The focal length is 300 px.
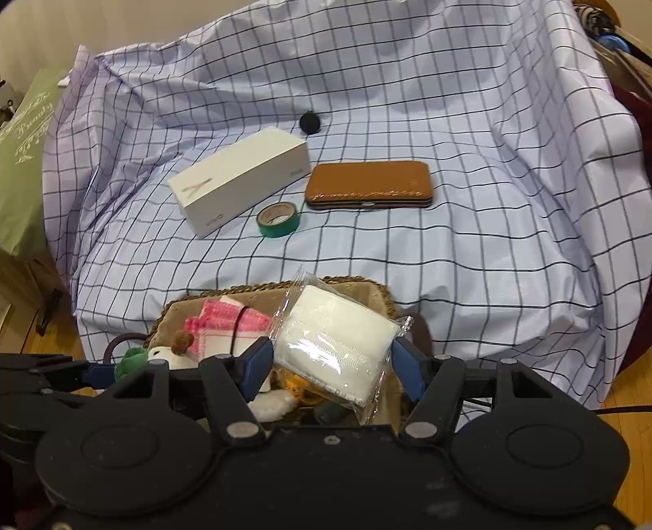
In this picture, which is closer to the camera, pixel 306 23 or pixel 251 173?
pixel 251 173

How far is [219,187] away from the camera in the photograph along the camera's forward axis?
13.13 inches

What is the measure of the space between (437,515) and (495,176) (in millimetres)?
385

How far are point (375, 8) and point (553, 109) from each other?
13.21 inches

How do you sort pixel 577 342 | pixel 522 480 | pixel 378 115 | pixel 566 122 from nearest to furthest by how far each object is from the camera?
pixel 522 480, pixel 566 122, pixel 577 342, pixel 378 115

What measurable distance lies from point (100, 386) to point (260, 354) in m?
0.150

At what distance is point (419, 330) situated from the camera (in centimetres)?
18.0

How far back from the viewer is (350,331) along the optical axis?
5.53 inches

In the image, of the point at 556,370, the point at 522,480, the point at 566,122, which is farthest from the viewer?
the point at 556,370

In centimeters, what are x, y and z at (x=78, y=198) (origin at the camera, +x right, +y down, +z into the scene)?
(-43.5, -11.8, 37.0)

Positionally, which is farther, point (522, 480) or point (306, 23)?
point (306, 23)

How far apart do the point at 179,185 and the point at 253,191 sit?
0.101m

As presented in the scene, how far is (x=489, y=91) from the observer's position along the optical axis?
40.5 centimetres

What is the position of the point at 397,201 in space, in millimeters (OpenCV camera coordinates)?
(71, -75, 332)

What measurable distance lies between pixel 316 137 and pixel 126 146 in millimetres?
392

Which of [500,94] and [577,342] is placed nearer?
[577,342]

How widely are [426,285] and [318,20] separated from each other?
0.472 meters

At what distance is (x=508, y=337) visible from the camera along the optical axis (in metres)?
0.248

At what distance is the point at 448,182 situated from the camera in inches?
13.80

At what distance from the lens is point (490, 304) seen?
25.4cm

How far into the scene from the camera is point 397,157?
41.2 cm

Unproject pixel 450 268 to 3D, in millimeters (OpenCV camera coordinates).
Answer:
(109, 0, 271)

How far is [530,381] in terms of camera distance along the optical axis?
73 mm
